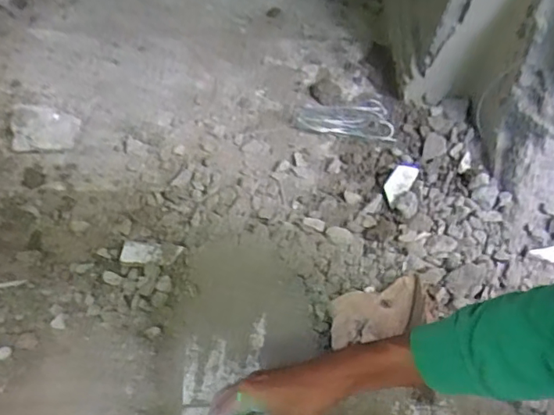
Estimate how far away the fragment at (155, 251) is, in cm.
69.7
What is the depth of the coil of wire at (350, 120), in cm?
80.1
